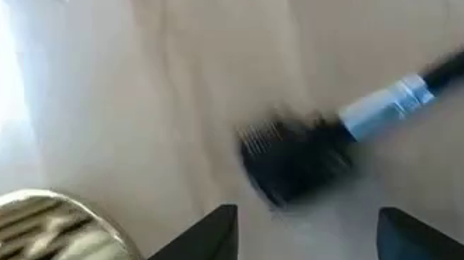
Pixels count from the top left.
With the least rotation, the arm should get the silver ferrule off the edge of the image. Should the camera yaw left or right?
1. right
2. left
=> 2
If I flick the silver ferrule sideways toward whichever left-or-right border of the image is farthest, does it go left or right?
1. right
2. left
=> 2
